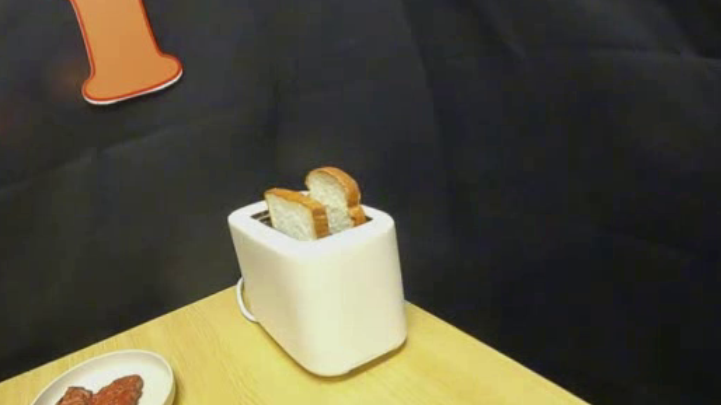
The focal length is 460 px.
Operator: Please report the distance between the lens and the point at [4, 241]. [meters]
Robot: Looks like 0.531 m.
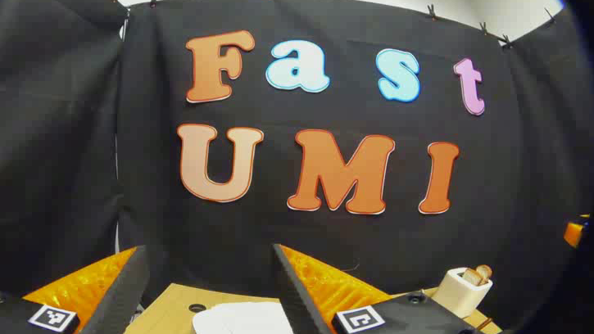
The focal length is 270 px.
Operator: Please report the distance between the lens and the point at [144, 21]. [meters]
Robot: Looks like 0.853 m.
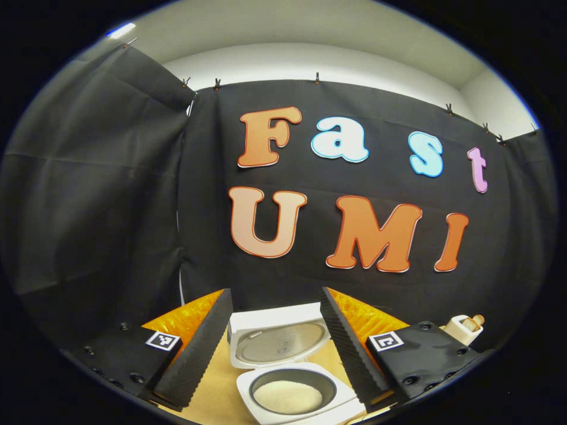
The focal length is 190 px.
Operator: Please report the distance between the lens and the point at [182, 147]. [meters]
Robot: Looks like 0.803 m.
